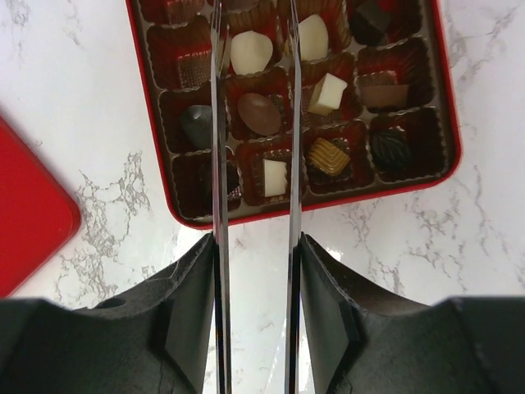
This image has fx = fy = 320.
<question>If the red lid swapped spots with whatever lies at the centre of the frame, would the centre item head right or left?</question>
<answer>left</answer>
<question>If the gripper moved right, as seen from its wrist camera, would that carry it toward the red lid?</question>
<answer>no</answer>
